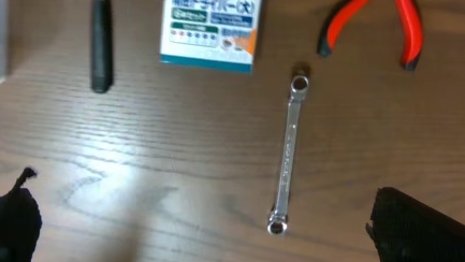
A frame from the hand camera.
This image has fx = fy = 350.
In the camera picture, the jaws need to travel toward the polished steel wrench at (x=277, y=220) by going down.
Moving straight along its axis, the tool tip reaches the level of the polished steel wrench after 18.4 centimetres.
The lateral move that lines the hand up with the polished steel wrench is 7.3 centimetres right.
For the fingers to line up with the screwdriver at (x=101, y=19), the hand should shift 8.6 centimetres left.
The forward distance from the fingertips along the gripper's pointing direction to the screwdriver at (x=101, y=19) is 21.9 centimetres.
Seen from the wrist camera, the screwdriver at (x=101, y=19) sits off the gripper axis vertically, at 0.3 centimetres up.
